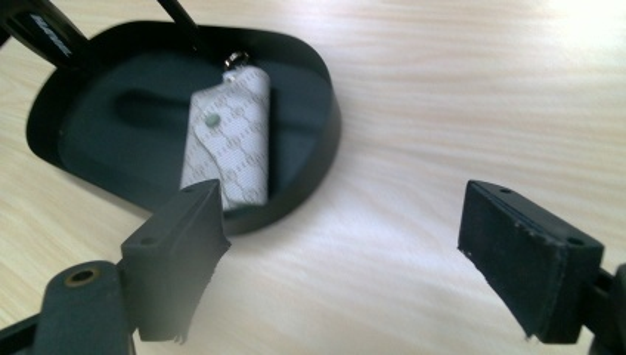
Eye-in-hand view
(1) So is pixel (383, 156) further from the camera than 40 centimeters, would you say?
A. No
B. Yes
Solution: A.
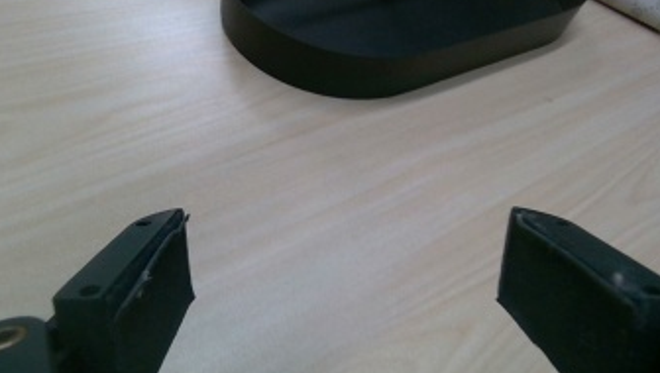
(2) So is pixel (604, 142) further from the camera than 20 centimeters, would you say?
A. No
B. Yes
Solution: B.
